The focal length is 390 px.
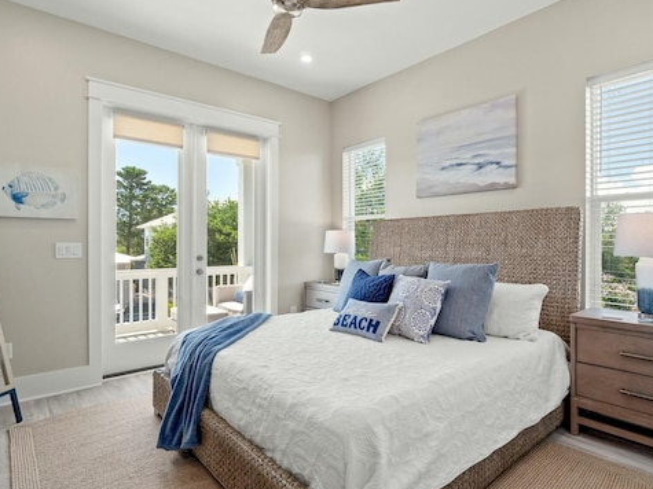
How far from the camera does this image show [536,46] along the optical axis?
2921 millimetres

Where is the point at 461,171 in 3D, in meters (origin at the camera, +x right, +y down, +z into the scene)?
(1.20, -0.65, 3.42)

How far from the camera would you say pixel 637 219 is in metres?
2.06

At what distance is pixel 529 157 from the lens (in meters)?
2.97

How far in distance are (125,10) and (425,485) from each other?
12.1 ft

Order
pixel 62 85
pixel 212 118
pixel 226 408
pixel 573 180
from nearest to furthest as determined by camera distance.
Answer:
pixel 226 408, pixel 573 180, pixel 62 85, pixel 212 118

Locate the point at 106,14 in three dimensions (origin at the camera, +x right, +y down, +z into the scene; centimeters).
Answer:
(-170, -180, 320)

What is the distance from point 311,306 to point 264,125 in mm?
2115

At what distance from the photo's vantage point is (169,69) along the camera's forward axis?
3.78m

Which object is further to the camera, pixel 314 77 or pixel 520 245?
pixel 314 77

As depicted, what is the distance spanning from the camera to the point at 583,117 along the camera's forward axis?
2.67 meters

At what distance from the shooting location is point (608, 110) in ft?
8.53

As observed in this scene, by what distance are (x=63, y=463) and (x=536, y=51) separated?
4068mm

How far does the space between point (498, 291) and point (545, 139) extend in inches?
49.5

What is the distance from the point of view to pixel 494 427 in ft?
5.91

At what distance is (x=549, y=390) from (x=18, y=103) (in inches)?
164

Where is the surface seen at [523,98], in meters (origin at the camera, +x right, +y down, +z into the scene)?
(1.56, -1.16, 3.01)

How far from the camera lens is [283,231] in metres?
4.56

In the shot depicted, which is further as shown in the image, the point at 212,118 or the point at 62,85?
the point at 212,118

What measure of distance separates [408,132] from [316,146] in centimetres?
132

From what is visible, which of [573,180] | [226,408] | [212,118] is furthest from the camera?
[212,118]

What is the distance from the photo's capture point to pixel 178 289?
3885mm

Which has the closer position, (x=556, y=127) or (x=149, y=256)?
(x=556, y=127)
